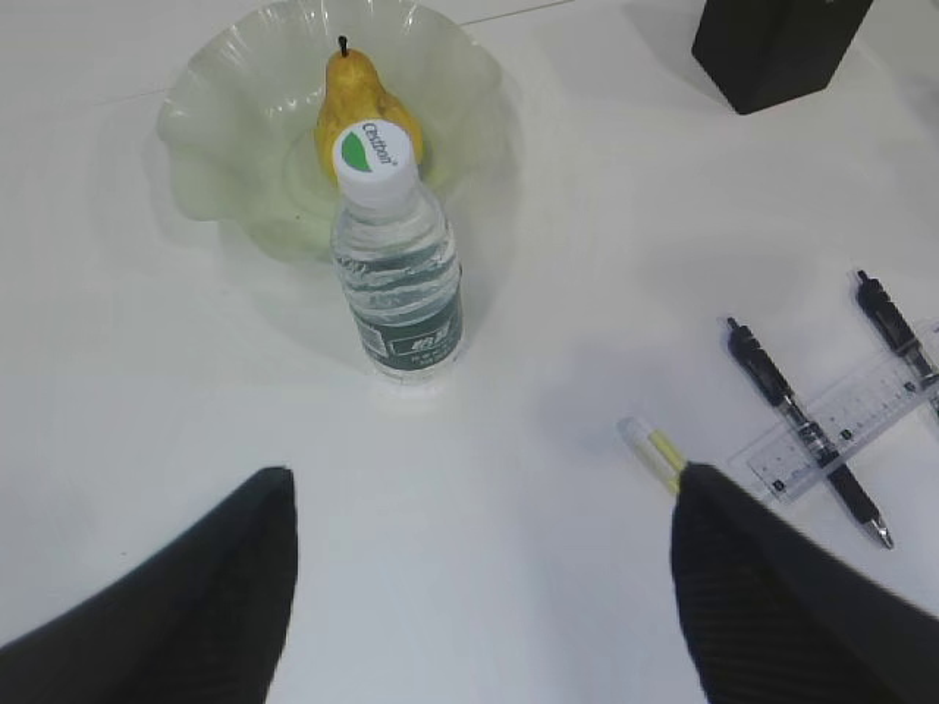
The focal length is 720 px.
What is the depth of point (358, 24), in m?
0.498
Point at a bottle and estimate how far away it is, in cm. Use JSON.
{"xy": [396, 260], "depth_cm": 31.4}
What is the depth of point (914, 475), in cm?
39.1
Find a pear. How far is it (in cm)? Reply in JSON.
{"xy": [357, 96], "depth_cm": 42.9}
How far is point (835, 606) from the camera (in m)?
0.078
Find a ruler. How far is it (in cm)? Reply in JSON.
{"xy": [875, 396], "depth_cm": 40.9}
